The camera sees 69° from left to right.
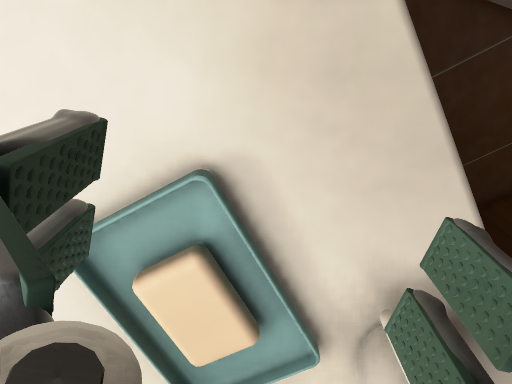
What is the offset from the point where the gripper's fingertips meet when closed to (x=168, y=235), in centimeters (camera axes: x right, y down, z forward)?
(-6.4, 1.6, 13.6)

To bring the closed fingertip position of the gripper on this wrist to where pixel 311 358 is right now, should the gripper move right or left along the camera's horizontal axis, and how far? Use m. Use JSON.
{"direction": "right", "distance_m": 0.042}

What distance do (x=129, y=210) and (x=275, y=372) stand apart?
0.581 feet

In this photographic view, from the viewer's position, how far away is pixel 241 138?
0.241 meters

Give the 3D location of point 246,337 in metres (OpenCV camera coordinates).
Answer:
(-0.007, 0.106, 0.270)

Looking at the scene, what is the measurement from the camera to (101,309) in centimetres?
29.4

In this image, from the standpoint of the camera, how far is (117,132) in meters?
0.240

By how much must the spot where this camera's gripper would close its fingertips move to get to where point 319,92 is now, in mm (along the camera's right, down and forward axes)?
(37, -76, 101)

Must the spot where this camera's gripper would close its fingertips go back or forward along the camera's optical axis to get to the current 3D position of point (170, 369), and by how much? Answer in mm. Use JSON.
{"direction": "forward", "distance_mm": 177}

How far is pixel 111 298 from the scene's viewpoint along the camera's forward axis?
27.9 cm

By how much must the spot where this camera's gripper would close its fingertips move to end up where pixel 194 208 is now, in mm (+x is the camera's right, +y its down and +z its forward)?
(-44, -4, 128)

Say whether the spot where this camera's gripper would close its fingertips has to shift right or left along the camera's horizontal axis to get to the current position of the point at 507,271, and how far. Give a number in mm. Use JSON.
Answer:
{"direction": "right", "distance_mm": 63}

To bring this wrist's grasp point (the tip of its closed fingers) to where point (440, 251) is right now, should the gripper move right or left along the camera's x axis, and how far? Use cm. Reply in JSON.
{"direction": "right", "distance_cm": 5.9}

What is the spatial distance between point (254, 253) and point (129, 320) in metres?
0.117

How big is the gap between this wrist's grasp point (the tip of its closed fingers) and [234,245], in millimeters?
142

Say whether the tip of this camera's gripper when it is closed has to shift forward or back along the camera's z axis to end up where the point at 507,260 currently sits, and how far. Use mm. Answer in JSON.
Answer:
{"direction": "back", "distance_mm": 28}

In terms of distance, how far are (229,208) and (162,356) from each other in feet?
0.487

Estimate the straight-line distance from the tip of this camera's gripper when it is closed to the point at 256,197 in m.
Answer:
0.129

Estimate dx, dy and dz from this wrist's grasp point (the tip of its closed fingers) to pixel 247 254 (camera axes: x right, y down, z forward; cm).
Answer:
(-0.8, 3.0, 14.2)

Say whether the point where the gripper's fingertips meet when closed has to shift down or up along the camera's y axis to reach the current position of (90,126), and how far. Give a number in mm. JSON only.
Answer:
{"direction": "up", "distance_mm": 33}
